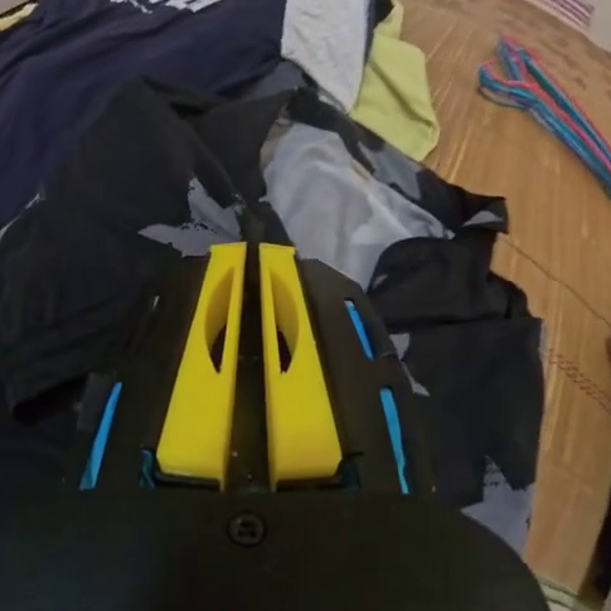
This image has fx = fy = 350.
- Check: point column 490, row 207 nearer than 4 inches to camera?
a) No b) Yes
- a)
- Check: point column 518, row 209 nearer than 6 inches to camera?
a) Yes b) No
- b)
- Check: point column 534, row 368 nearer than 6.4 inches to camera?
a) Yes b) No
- b)
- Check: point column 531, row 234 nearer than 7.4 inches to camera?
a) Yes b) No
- b)
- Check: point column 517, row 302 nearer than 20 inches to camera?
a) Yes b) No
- a)
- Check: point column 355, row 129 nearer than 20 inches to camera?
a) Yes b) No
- a)
